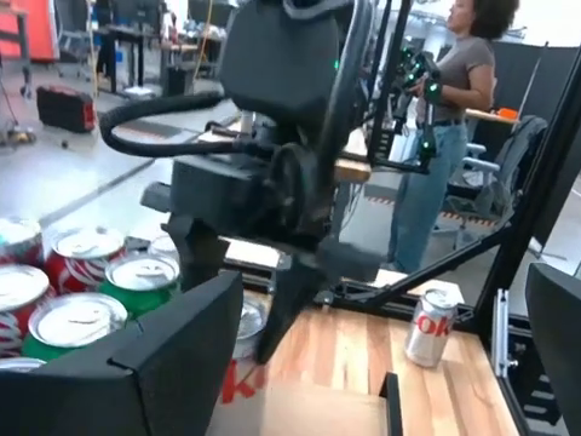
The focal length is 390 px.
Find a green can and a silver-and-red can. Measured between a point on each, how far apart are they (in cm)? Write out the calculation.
Green can: at (142, 284), depth ≈ 30.5 cm
Silver-and-red can: at (85, 248), depth ≈ 33.1 cm
Difference in the image plane ≈ 6.6 cm
Depth difference = 33.1 - 30.5 = 2.6 cm
Distance = √(difference in the image plane² + depth difference²) = √(6.6² + 2.6²) = 7.1 cm
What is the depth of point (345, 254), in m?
0.25
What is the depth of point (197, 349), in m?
0.06
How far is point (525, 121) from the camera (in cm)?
274.7
